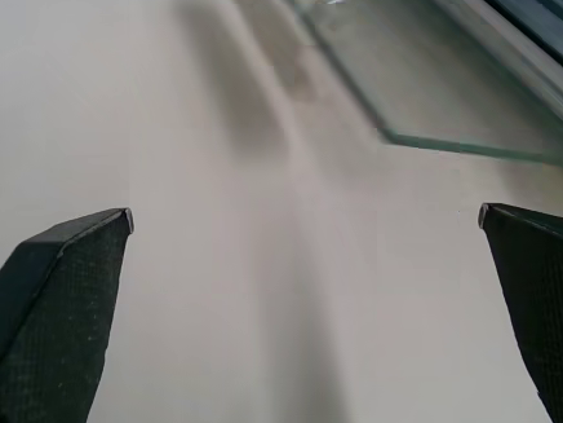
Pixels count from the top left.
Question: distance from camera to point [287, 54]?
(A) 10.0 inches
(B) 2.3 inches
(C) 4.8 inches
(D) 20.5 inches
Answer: (A) 10.0 inches

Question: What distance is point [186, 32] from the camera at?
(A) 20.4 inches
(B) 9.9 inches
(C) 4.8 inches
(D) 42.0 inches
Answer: (B) 9.9 inches

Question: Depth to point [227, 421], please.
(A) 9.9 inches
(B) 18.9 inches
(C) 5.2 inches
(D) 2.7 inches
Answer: (C) 5.2 inches

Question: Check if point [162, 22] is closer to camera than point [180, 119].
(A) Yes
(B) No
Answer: (B) No

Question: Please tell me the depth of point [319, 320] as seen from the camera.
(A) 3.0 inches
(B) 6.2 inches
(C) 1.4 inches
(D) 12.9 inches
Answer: (B) 6.2 inches

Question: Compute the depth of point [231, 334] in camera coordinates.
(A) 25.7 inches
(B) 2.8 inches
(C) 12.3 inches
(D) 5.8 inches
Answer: (D) 5.8 inches

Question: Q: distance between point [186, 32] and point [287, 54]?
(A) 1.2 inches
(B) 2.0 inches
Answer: (B) 2.0 inches

